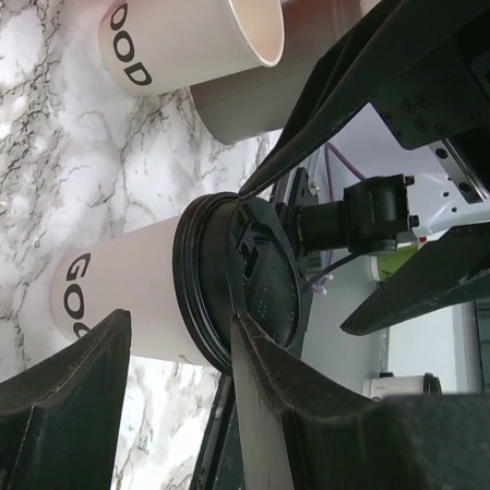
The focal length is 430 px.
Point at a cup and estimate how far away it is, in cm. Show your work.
Pixel: (163, 46)
Edges: (99, 48), (282, 48)
Apparent size = 282 − 99 = 183 px
True size ≈ 12.8 cm
Distance = focal length × true size ÷ apparent size = 430 × 12.8 ÷ 183 = 30.1 cm
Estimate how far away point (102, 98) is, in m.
0.302
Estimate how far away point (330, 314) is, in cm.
65.6
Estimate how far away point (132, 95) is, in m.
0.328
